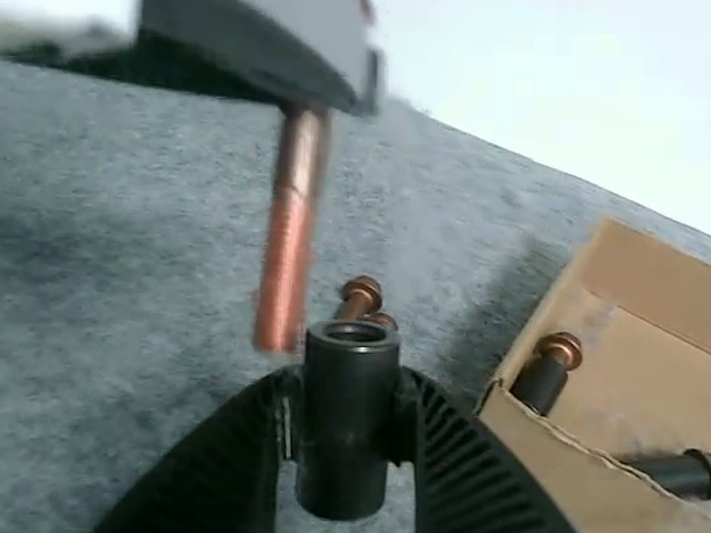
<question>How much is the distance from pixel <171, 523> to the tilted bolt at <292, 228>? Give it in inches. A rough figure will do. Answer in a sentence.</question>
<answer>The actual distance between pixel <171, 523> and the tilted bolt at <292, 228> is close to 2 in.</answer>
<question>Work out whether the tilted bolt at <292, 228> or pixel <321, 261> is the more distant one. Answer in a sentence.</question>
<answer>Out of the tilted bolt at <292, 228> and pixel <321, 261>, the one further from the camera is pixel <321, 261>.</answer>
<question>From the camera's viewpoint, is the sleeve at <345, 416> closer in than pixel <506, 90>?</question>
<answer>yes</answer>
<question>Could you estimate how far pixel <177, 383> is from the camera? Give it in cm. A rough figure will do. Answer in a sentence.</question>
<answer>The range from the camera to pixel <177, 383> is 24 cm.</answer>
